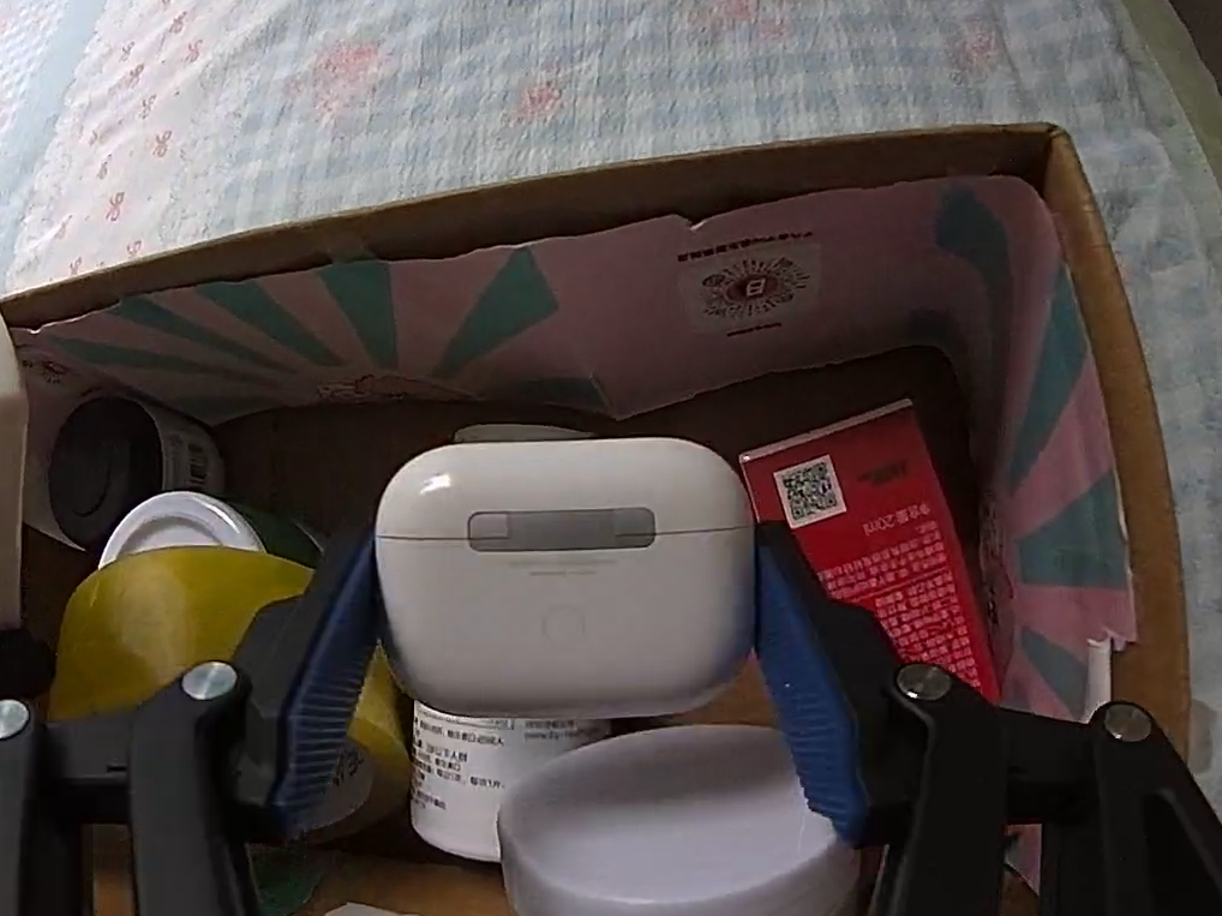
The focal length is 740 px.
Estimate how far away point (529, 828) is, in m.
0.106
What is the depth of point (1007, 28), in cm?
21.5
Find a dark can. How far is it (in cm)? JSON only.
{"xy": [103, 479], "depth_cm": 20.0}
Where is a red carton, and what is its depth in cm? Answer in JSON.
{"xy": [896, 539], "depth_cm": 14.0}
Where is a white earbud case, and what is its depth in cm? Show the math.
Pixel: (565, 563)
Endpoints: (378, 578), (753, 578)
Size in pixels = 753 - 378 = 375 px
True size ≈ 5.5 cm
Distance from the camera = focal length * true size / size in pixels = 740 * 5.5 / 375 = 10.9 cm
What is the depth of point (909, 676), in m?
0.072
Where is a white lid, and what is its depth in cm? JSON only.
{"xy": [680, 875], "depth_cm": 9.2}
